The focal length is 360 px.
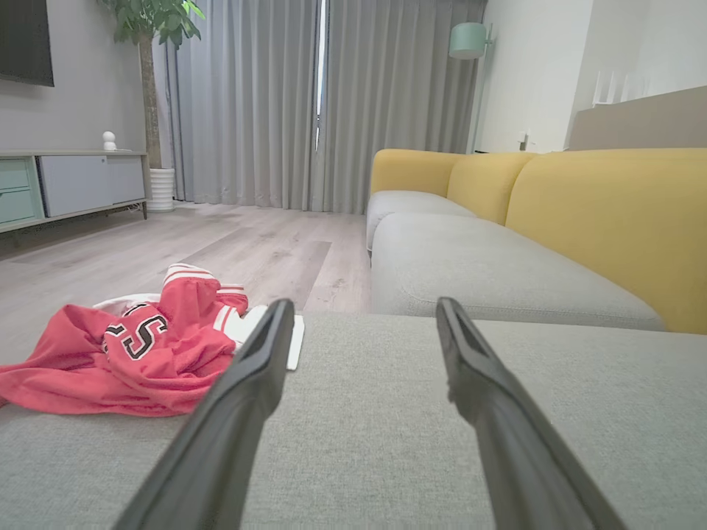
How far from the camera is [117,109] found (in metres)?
2.863

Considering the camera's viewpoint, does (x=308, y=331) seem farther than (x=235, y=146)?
No

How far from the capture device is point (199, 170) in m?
3.741

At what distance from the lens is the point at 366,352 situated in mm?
382

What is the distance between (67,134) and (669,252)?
3.177 metres

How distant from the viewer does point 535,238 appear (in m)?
1.364

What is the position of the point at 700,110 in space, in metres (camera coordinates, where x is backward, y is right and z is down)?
(-1.041, 1.056, -0.472)

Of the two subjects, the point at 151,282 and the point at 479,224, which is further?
the point at 151,282

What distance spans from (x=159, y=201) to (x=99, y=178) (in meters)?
0.830

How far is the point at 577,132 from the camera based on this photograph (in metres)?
1.714

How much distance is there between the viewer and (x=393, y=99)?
353.7 centimetres

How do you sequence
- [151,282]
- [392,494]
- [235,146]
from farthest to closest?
[235,146] > [151,282] > [392,494]

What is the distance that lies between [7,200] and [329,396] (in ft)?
7.029

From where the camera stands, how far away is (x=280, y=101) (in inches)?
140.72

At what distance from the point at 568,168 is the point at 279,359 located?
1.408m

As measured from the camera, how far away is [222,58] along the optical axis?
3.488 m

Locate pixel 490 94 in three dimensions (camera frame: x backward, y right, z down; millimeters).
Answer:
(-3001, 1135, -1417)

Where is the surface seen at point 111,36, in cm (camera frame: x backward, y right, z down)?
(-272.7, -181.6, -172.0)

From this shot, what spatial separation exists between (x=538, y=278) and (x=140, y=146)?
3430 millimetres

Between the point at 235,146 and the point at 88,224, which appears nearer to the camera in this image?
the point at 88,224

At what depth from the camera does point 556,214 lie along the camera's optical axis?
1.237 m

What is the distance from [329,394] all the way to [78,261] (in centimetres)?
195.2

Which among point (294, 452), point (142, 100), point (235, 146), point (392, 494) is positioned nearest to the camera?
point (392, 494)
